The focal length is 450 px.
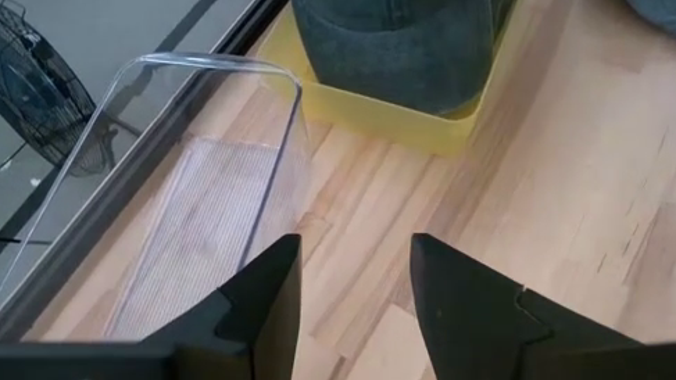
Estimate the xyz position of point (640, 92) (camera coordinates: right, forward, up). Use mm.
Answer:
(250, 379, 81)

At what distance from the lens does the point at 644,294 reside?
0.314 meters

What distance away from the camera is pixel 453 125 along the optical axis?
329mm

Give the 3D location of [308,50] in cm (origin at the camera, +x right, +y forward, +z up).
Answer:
(-2.8, 41.5, 13.0)

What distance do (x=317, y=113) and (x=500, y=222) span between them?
0.587ft

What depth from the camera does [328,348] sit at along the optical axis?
0.330 m

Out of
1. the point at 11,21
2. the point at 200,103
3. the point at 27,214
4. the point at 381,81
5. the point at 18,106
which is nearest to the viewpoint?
the point at 381,81

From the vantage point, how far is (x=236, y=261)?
369mm

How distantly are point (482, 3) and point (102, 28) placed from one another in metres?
1.965

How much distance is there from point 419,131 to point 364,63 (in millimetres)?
74

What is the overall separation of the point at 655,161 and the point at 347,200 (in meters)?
0.239

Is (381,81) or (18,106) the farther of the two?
(18,106)

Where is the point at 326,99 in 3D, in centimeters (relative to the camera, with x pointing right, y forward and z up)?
(-1.0, 37.5, 7.6)

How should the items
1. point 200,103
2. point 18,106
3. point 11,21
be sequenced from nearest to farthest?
point 200,103
point 11,21
point 18,106

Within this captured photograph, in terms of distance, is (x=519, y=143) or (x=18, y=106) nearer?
(x=519, y=143)

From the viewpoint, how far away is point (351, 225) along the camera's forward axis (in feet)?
1.205

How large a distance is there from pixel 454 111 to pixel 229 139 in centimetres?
20.6

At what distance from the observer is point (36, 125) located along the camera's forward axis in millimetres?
1270

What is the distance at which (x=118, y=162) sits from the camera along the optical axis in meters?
0.409

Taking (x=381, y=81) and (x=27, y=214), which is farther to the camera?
(x=27, y=214)

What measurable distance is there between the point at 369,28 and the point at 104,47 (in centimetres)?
181.8

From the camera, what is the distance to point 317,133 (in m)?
0.409

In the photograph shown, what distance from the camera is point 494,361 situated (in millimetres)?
68
